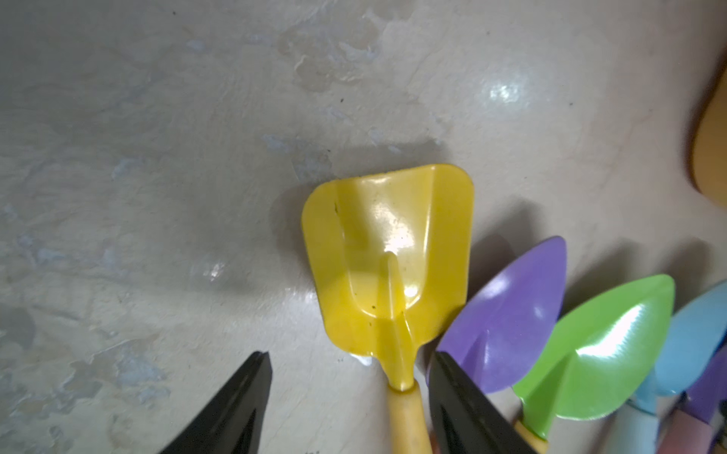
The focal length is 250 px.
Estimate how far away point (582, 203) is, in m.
0.135
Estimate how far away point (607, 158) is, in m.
0.131
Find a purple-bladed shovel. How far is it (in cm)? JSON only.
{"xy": [496, 336], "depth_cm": 14.2}
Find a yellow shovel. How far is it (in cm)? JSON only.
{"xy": [387, 226], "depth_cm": 11.5}
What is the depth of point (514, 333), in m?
0.139
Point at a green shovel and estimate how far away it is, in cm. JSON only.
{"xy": [594, 364], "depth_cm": 15.7}
